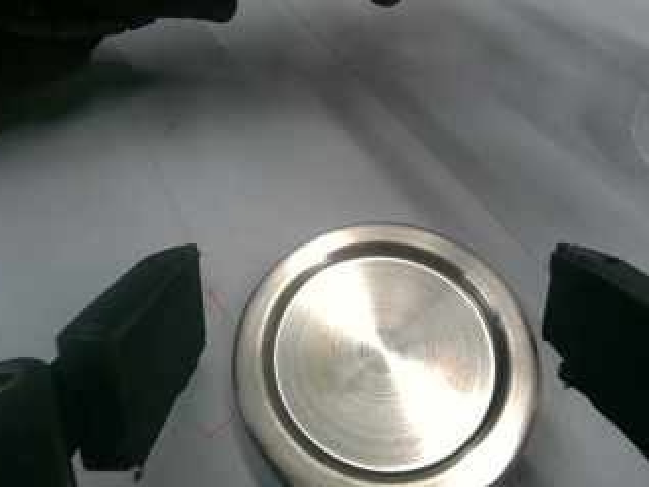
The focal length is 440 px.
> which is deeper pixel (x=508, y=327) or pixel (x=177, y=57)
pixel (x=177, y=57)
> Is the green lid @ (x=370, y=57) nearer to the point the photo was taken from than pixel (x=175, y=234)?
not visible
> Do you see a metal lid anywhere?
yes
